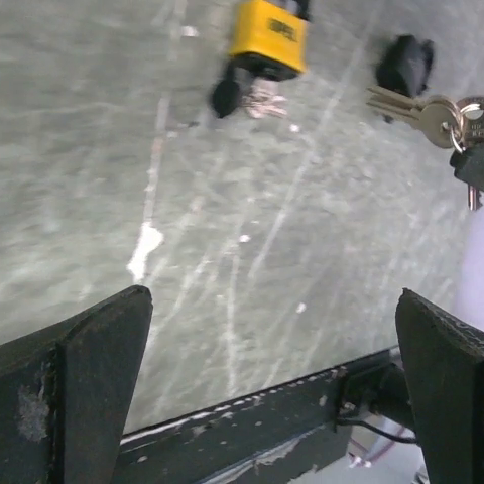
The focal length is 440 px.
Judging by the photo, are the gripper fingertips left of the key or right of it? Left
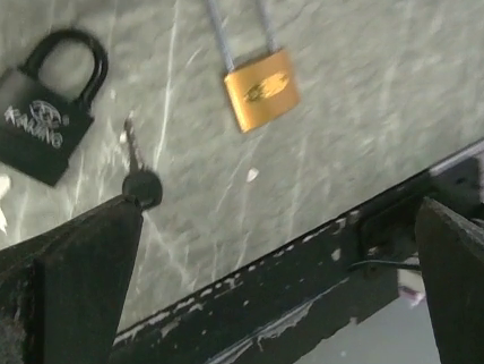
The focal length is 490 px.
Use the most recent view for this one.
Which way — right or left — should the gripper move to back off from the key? Right
